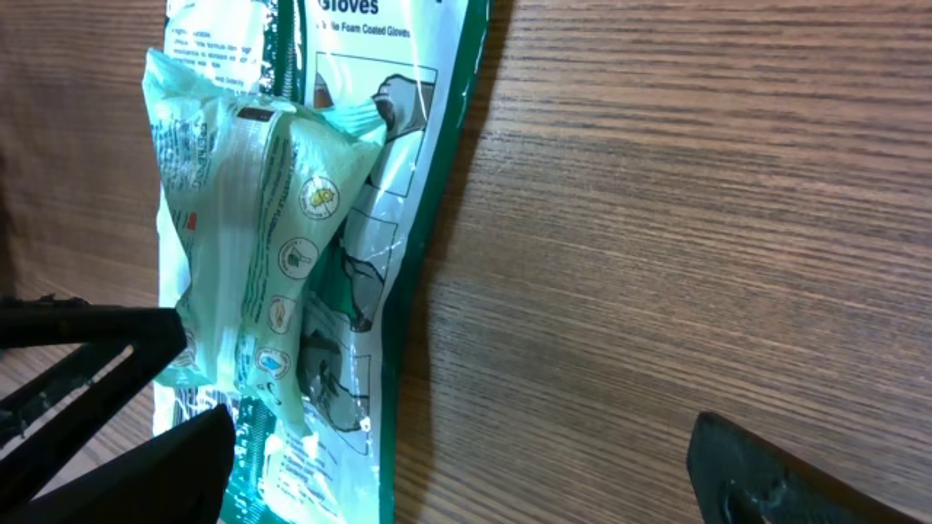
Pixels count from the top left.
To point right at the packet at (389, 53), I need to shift 2.2cm left and 6.9cm up.
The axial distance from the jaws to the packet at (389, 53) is 8.3cm.
